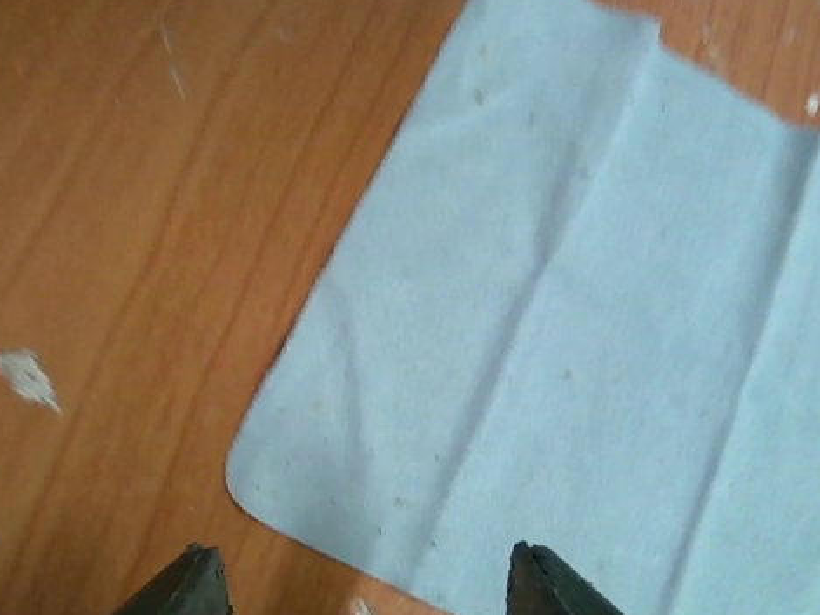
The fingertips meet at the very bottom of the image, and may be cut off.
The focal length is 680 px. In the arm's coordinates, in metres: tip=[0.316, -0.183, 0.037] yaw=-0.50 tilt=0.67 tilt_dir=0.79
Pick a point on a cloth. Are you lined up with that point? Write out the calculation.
Cloth: pixel (624, 324)
Spot straight below the gripper: (335, 569)
Error right in the image ≈ 0.060 m
Error up in the image ≈ 0.048 m
Image right, in the arm's axes = (cos(yaw), sin(yaw)) = (cos(-0.50), sin(-0.50)) = (0.878, -0.479)
Image up, in the arm's axes = (-sin(yaw), cos(yaw)) = (0.479, 0.878)
Move = error right * image right + error up * image up = 0.060 * (0.878, -0.479) + 0.048 * (0.479, 0.878) = (0.076, 0.013) m
Goal = tip + move = (0.316, -0.183) + (0.076, 0.013) = (0.392, -0.170) m
Distance to move = sqrt(0.076^2 + 0.013^2) = 0.077 m
Lined up (within 0.02 m)? 0.077 >= 0.02, so no
